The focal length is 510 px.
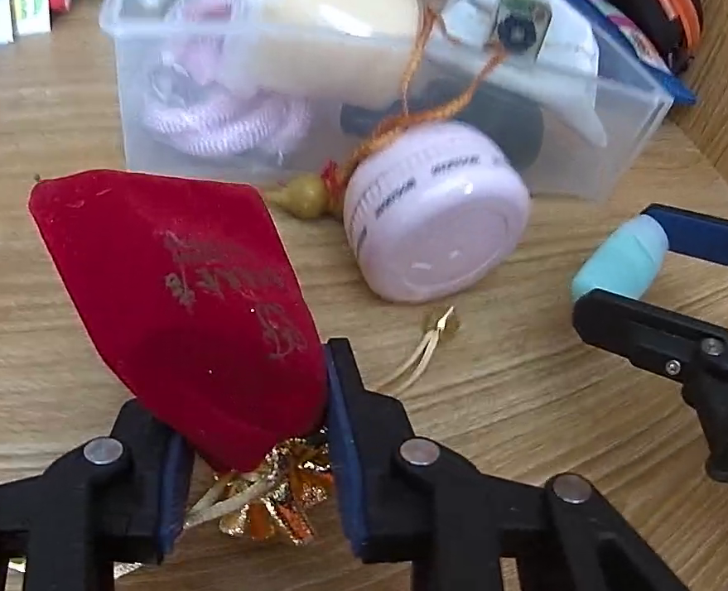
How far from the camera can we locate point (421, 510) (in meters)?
0.076

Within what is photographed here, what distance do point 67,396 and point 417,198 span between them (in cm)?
11.7

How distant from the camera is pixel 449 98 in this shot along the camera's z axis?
0.182m

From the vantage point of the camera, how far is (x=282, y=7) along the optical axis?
0.143m

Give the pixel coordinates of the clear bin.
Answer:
[579,181]

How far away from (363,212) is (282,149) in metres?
0.051

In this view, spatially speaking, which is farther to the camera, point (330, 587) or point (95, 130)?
point (95, 130)

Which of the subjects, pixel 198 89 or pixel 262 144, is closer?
pixel 198 89

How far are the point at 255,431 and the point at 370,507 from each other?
0.028 meters

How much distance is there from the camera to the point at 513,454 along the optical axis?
164 mm

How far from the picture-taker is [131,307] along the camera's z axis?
0.221 ft

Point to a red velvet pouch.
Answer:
(181, 306)

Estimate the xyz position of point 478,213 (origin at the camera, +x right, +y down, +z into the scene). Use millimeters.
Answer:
(36, -24, 153)

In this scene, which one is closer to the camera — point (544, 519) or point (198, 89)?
point (544, 519)

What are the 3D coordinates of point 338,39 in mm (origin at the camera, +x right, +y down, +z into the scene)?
(-6, -81, 147)

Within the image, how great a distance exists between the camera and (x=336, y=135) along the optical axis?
0.606 ft

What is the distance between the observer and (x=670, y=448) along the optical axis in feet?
0.604

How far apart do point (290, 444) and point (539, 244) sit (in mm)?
172

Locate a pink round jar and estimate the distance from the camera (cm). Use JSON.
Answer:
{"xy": [435, 222], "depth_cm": 14.8}

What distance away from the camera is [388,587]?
0.127 meters
